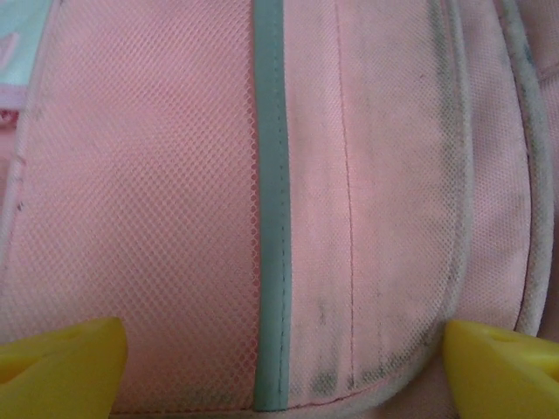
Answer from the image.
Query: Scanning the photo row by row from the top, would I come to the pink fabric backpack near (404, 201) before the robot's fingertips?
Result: Yes.
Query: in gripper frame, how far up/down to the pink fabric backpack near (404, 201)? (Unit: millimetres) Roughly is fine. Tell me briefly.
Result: Move 27 mm up.
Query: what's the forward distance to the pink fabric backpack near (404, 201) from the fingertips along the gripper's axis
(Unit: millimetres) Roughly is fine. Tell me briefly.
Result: 30 mm forward.
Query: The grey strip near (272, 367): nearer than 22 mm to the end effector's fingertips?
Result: yes
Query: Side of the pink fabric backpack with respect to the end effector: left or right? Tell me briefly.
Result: Right, I think.
